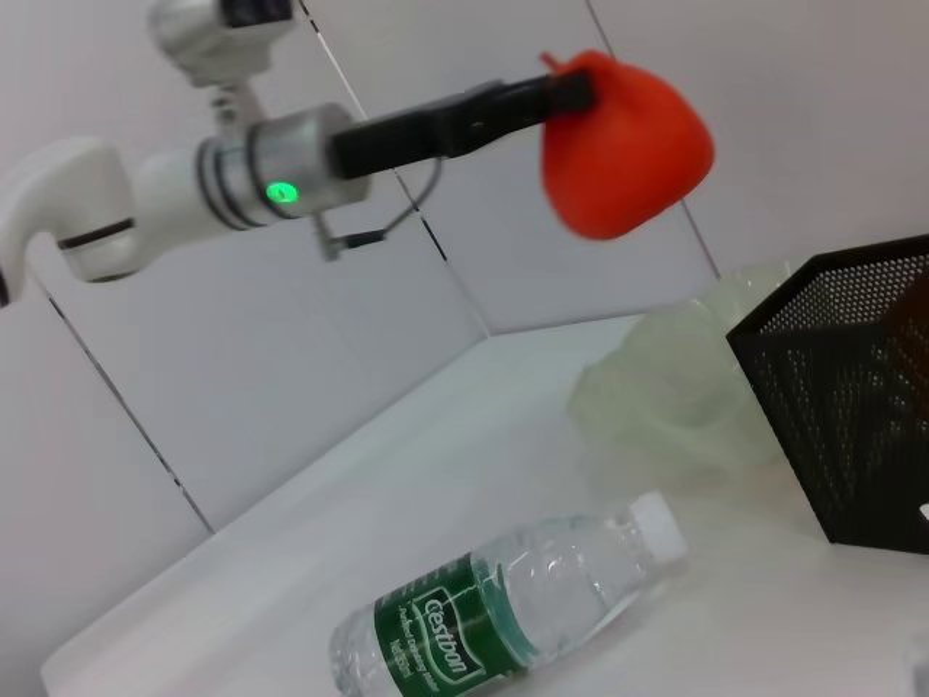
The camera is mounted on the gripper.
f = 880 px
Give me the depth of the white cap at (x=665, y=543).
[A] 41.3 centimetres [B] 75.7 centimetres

[A]

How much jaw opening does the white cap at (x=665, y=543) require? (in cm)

1.6 centimetres

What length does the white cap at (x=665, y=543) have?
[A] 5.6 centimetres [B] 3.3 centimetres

[B]

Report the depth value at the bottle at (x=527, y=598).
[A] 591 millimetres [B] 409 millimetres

[B]

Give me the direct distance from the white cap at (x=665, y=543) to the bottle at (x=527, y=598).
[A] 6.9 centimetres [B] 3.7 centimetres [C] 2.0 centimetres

[A]

